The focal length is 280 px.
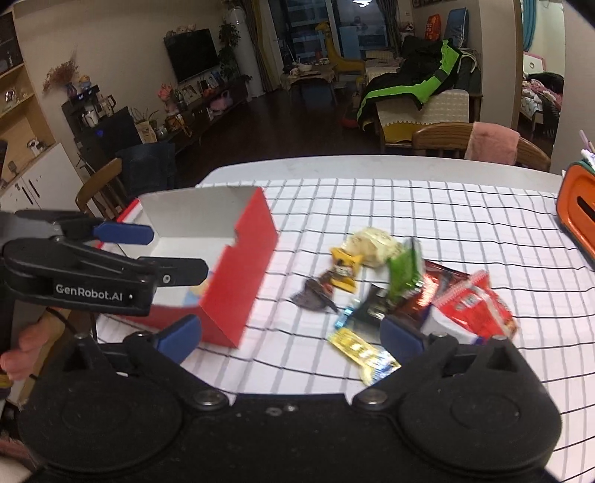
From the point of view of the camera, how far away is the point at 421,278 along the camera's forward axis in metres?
0.287

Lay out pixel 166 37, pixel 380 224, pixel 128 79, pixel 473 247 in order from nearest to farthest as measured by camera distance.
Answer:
1. pixel 473 247
2. pixel 380 224
3. pixel 128 79
4. pixel 166 37

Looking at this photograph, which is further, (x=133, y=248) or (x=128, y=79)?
(x=128, y=79)

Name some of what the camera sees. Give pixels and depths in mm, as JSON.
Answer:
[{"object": "pale bag", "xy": [373, 242], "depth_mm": 364}, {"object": "yellow bar", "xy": [357, 347], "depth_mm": 302}, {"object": "red packet", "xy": [476, 305], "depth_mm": 261}]

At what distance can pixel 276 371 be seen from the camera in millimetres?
310

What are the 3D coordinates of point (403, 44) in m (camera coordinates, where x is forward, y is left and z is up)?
(3.030, -1.694, 3.162)

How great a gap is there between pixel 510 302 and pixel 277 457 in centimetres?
39.5

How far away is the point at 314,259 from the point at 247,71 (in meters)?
4.660

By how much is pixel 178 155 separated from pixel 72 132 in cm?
137.8

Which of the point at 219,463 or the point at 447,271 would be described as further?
the point at 447,271

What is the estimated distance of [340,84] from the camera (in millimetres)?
3434

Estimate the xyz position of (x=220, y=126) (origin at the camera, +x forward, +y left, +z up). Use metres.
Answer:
(3.335, 0.939, 1.699)

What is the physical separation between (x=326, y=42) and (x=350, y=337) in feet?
15.779

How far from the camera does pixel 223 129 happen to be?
319.2cm

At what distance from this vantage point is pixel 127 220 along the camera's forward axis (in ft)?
1.489

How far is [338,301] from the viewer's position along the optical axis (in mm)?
362

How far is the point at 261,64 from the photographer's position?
3900 millimetres

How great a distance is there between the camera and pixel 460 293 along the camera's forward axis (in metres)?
0.278
